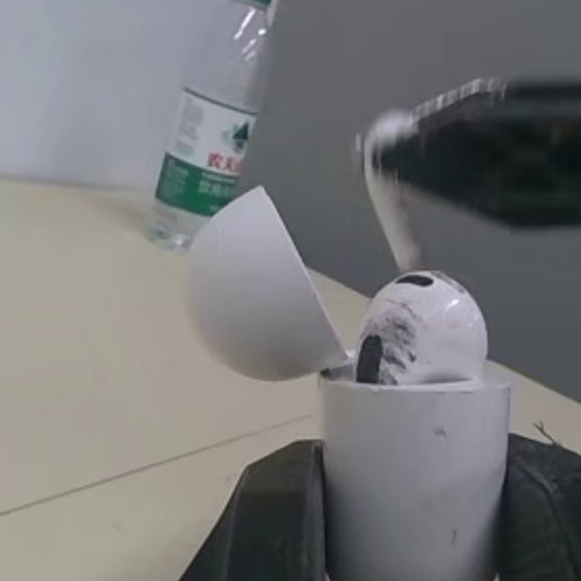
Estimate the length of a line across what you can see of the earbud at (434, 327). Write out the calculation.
Actual size: about 1.3 cm
Edges: (363, 327), (486, 327)
Apparent size = 486 - 363 = 123 px
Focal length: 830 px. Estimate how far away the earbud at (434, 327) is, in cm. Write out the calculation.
Distance = focal length * actual size / apparent size = 830 * 1.3 / 123 = 8.8 cm
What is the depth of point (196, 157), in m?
0.621
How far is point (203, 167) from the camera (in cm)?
62.4
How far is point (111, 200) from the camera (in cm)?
72.9
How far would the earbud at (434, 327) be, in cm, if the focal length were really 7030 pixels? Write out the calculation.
Distance = focal length * actual size / apparent size = 7030 * 1.3 / 123 = 74.3 cm
